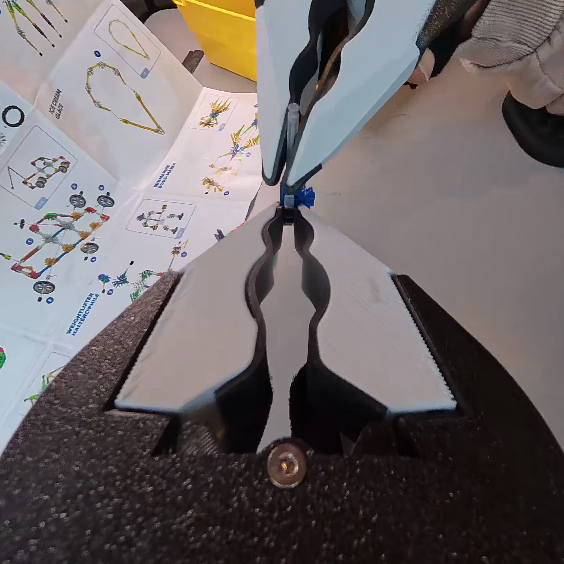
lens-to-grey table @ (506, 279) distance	27.8 centimeters.
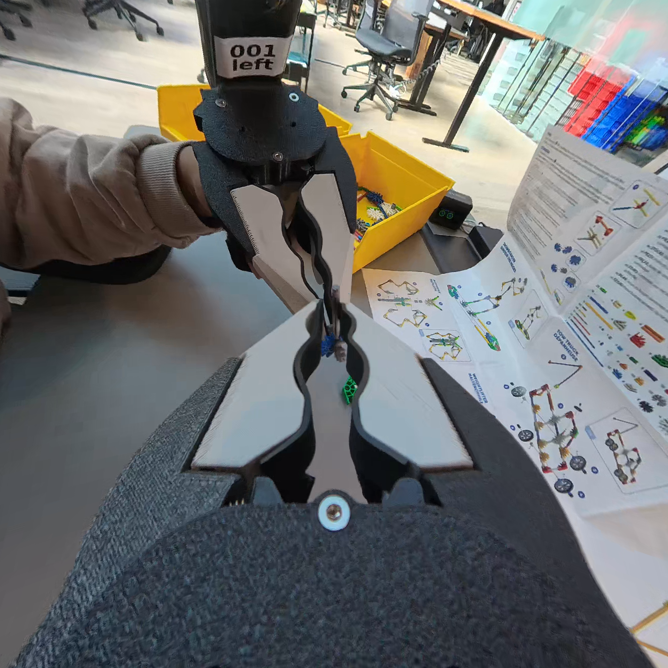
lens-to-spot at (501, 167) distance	307.3 centimeters.
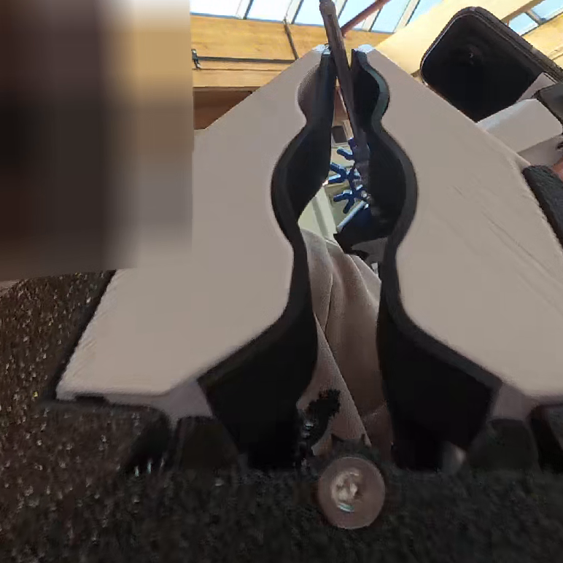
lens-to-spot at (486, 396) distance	6.9 centimeters.
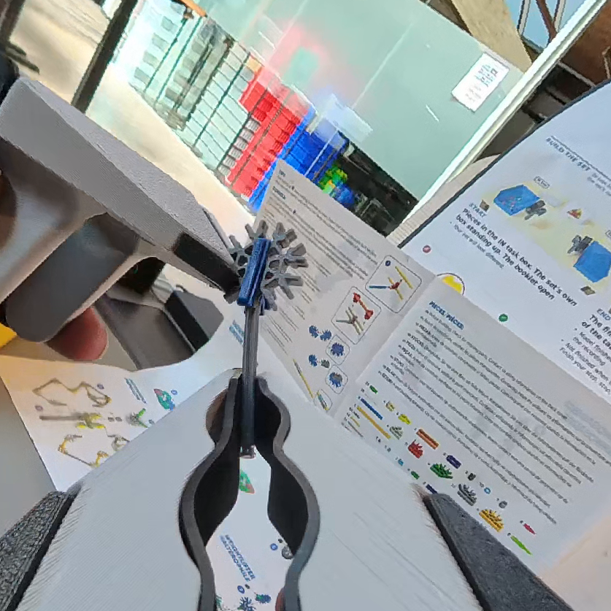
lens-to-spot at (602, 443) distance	37.8 centimeters.
